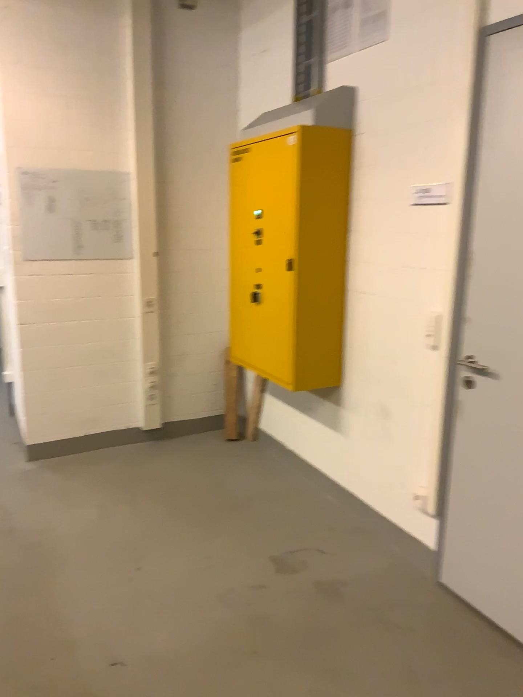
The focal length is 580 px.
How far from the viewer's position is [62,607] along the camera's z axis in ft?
7.66

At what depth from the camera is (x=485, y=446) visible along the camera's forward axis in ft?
7.38

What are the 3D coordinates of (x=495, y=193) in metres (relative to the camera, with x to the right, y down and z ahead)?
(0.85, -0.53, 2.09)

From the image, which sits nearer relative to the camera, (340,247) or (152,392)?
(340,247)

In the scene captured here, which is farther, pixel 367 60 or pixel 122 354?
pixel 122 354

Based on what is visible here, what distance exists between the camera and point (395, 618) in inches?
90.6

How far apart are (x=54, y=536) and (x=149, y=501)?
0.55 meters

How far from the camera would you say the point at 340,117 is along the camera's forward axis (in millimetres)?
2824

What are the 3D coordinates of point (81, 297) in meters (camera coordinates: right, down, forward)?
(-1.14, -0.28, 3.70)

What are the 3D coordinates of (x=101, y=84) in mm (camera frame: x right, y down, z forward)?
(-966, -1553, 3510)

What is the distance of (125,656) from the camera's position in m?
2.08

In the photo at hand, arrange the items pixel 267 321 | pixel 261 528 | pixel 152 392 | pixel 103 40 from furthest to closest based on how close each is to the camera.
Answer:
pixel 152 392, pixel 103 40, pixel 267 321, pixel 261 528

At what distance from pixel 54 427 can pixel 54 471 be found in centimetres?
32

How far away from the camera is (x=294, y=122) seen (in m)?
2.93

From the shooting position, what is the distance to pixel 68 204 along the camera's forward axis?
3.55m

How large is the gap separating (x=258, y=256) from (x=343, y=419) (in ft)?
3.31

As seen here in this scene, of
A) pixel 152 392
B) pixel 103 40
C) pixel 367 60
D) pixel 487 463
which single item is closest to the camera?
pixel 487 463

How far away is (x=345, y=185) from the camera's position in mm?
2912

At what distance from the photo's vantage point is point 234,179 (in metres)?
3.43

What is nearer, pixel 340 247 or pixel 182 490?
pixel 340 247

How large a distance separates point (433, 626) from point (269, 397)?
1879mm

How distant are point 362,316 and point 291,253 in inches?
18.8

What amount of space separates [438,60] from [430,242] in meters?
0.72
